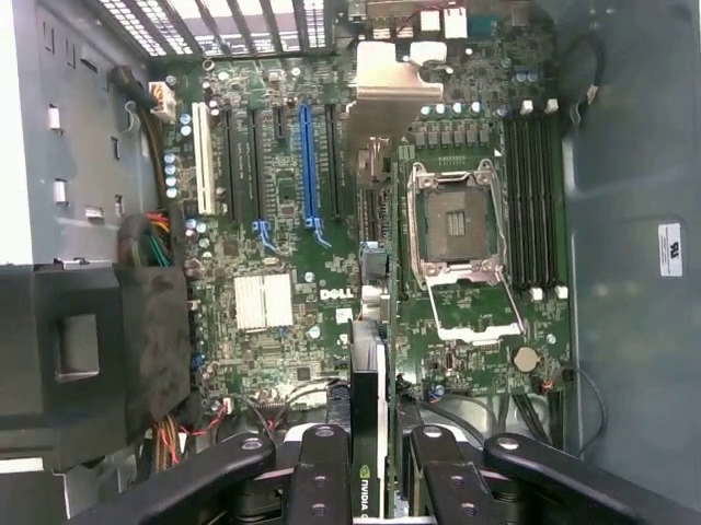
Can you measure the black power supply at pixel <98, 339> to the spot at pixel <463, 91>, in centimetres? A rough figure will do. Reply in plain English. The estimated distance from the spot at pixel <463, 91> to the black power supply at pixel <98, 339> is 31 centimetres.
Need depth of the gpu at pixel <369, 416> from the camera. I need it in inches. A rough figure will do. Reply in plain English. The gpu at pixel <369, 416> is at a depth of 5 inches.
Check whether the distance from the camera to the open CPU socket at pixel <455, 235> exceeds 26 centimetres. Yes
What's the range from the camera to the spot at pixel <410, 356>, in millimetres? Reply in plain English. The range from the camera to the spot at pixel <410, 356> is 351 millimetres.
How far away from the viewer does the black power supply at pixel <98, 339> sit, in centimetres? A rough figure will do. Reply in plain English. From the lens, the black power supply at pixel <98, 339> is about 22 centimetres away.
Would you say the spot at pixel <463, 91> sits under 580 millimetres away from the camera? Yes
